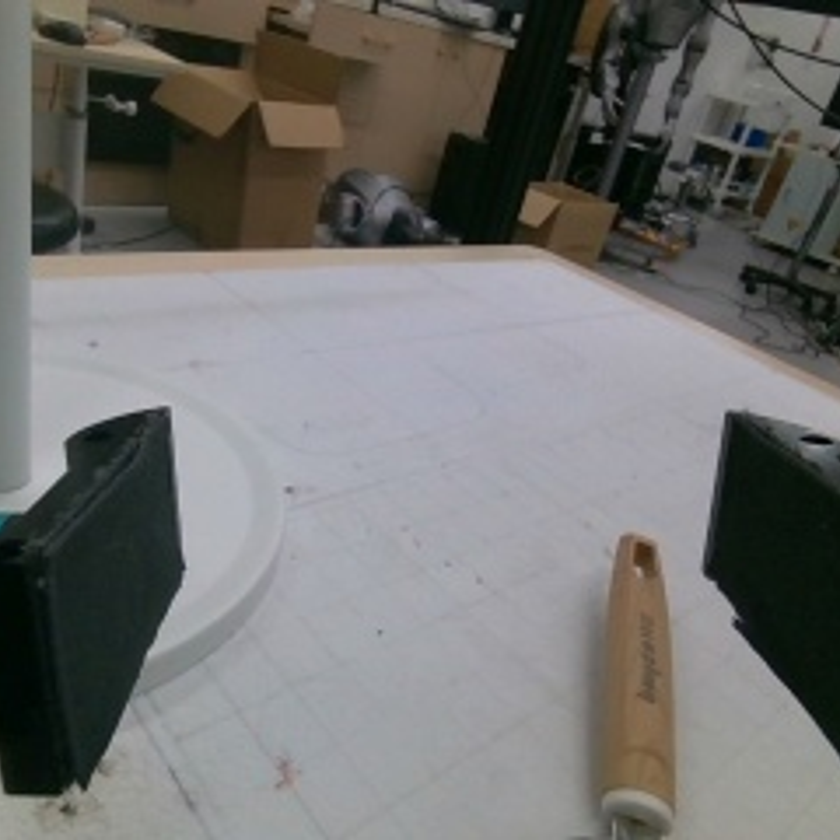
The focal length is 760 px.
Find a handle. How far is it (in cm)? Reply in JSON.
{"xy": [642, 677], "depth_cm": 24.4}
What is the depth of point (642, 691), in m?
0.240
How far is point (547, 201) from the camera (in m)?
2.681
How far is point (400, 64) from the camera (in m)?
3.045
